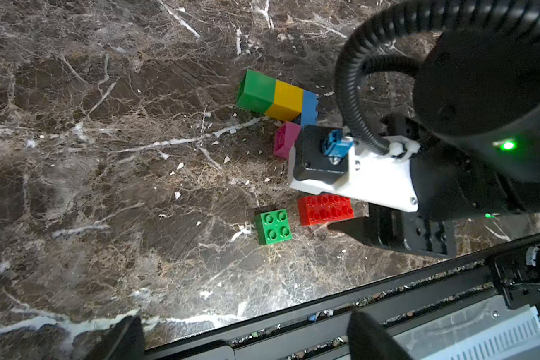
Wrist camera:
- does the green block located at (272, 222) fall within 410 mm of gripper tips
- Yep
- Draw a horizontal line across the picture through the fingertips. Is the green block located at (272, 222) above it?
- Yep
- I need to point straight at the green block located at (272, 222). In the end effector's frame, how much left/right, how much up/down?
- Right by 34 mm, then down by 99 mm
